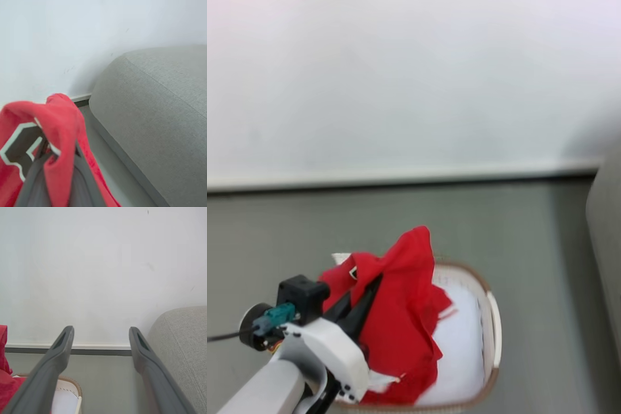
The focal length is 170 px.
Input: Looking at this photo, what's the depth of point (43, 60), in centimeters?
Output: 53.4 centimetres
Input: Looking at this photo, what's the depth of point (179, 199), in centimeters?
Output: 46.9 centimetres
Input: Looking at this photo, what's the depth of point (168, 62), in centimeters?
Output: 55.5 centimetres
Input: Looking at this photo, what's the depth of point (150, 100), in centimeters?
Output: 49.6 centimetres
